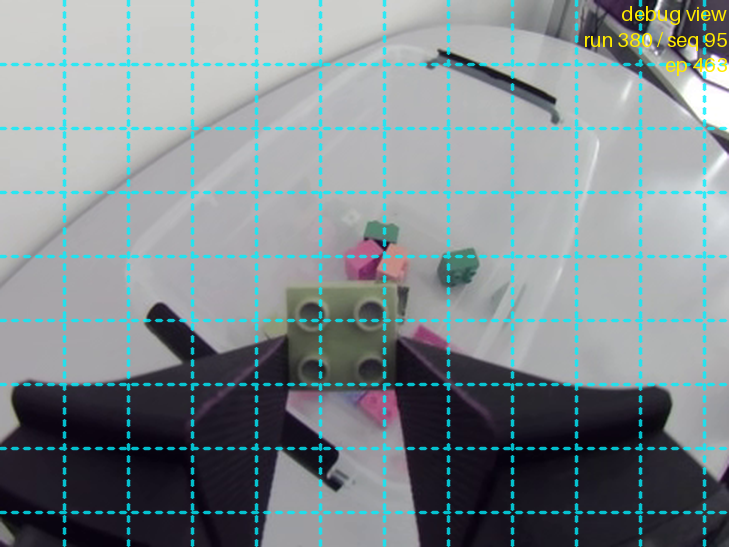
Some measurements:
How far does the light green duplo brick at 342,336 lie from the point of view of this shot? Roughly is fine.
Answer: 11 centimetres
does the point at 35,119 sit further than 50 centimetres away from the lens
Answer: no
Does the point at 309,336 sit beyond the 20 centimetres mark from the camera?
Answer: no
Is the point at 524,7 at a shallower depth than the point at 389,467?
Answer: no
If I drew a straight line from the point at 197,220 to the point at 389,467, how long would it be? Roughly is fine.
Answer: 24 centimetres
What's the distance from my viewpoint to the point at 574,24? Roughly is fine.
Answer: 66 centimetres
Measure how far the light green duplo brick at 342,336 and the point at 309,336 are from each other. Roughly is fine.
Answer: 1 centimetre
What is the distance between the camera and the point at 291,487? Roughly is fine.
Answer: 27 centimetres
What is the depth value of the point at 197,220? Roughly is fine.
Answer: 20 centimetres
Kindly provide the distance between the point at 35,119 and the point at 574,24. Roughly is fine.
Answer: 105 centimetres
